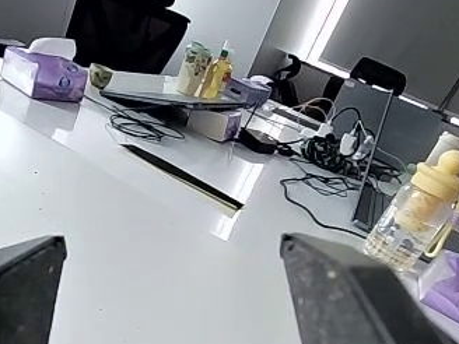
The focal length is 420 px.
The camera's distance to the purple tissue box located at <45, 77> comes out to 73 centimetres.
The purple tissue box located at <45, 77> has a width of 8 centimetres.
